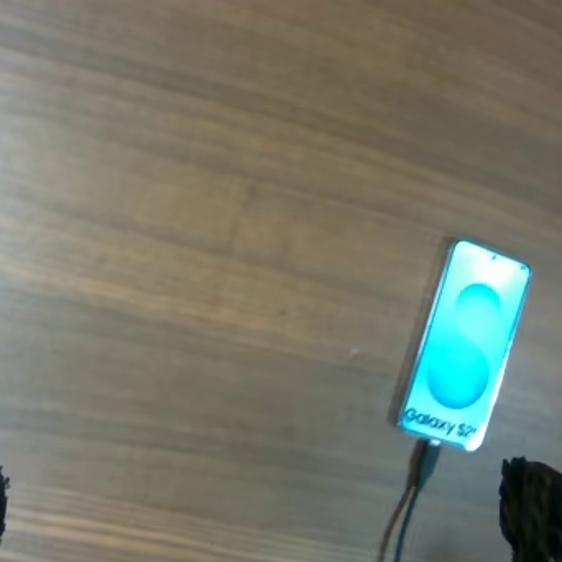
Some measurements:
the phone at [451, 383] len: 5.7 in
